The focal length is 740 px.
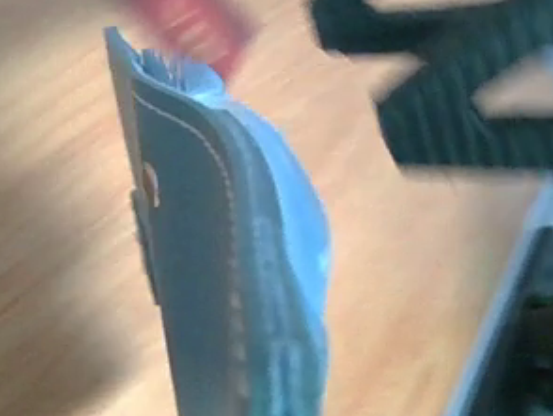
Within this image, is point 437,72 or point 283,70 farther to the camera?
point 283,70

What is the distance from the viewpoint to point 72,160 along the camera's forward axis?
227 millimetres

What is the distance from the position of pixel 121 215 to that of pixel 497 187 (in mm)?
305

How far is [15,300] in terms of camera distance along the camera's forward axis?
19.9 cm

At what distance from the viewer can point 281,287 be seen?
68 millimetres

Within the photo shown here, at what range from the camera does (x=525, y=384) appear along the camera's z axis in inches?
15.59

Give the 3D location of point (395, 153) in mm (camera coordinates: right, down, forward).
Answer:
(20, -9, 127)

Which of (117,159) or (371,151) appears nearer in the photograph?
(117,159)

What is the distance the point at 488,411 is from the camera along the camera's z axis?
1.186 ft

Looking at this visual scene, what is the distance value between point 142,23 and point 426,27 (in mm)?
123

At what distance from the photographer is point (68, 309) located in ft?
0.691

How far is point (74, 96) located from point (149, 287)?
2.57 inches

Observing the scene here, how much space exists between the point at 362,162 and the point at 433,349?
0.318 feet

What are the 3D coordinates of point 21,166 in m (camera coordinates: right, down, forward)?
(-0.074, -0.012, 0.213)

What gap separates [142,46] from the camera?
26.5 centimetres

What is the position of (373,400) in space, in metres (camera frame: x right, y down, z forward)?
(0.041, 0.082, 0.311)

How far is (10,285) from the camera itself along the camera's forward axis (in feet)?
0.653

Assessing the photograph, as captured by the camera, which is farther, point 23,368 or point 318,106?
point 318,106

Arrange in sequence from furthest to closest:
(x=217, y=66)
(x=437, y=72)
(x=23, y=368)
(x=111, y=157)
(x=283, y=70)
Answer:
(x=283, y=70)
(x=217, y=66)
(x=111, y=157)
(x=23, y=368)
(x=437, y=72)

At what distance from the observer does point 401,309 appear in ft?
1.136

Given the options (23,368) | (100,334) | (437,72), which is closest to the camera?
(437,72)

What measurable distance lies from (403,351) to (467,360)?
0.061 metres
